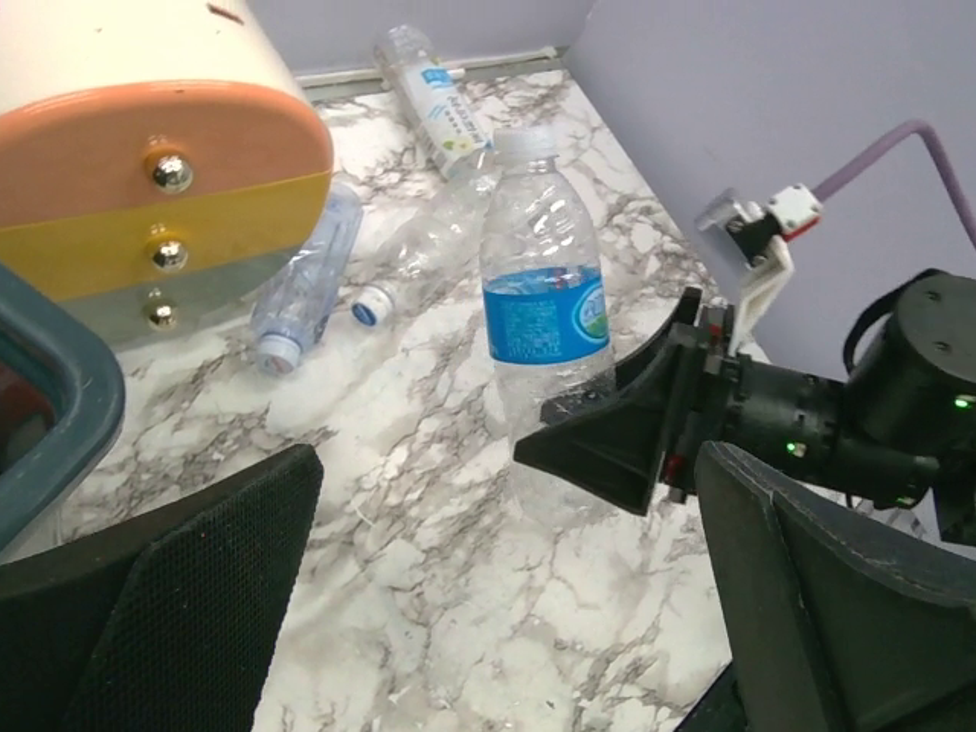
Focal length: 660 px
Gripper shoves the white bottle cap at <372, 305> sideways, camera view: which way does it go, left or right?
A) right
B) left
B)
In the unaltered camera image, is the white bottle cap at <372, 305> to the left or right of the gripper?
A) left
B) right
A)
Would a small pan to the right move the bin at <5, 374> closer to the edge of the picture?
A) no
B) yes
B)
